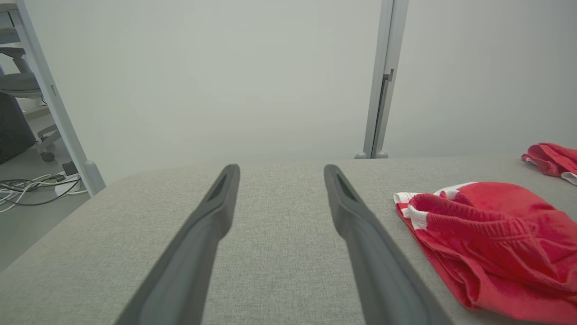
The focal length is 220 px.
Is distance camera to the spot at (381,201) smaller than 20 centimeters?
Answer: no
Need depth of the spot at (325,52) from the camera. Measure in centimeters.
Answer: It's 62.8 centimeters away.
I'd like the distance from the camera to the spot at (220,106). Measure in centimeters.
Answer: Depth: 70.7 centimeters.
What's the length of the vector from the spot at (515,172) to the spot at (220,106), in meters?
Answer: The distance is about 0.727 meters.
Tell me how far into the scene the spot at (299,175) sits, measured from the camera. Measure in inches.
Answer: Somewhere near 16.0 inches.
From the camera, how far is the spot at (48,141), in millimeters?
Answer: 1579 millimeters.
